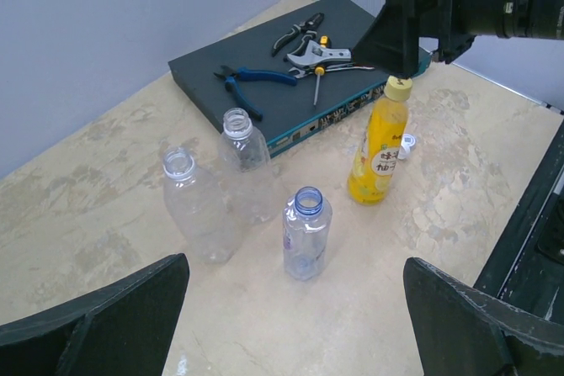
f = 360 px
Given the orange-yellow juice bottle near (x=375, y=156), is the cap near (x=398, y=87) down or up from it in the picture?
1: down
2: up
2
Looking at the picture, are the fingertips to the right or to the left of the cap near (x=398, y=87)?
1: left
2: right
1
in the photo, which way should the gripper shift sideways to get in line with the orange-yellow juice bottle near (x=375, y=156)?
1: right
2: left
1
